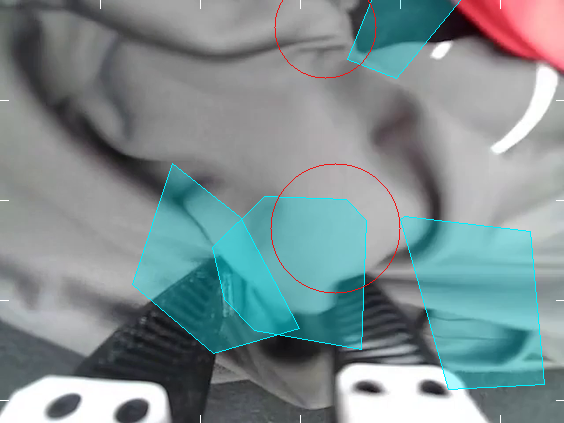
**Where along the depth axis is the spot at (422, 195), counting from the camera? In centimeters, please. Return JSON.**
{"result_cm": 11.3}

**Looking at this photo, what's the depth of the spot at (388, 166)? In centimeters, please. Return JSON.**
{"result_cm": 11.1}

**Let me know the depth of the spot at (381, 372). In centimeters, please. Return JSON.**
{"result_cm": 9.4}

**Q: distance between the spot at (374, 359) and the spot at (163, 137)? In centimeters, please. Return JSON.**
{"result_cm": 8.3}

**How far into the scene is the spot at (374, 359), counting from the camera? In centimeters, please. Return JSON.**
{"result_cm": 10.0}

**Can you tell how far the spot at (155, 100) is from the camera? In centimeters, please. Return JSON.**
{"result_cm": 11.5}

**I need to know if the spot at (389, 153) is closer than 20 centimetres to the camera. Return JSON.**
{"result": true}

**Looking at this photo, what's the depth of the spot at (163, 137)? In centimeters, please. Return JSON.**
{"result_cm": 11.7}

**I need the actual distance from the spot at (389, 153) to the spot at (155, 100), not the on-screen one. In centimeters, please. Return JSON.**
{"result_cm": 6.8}

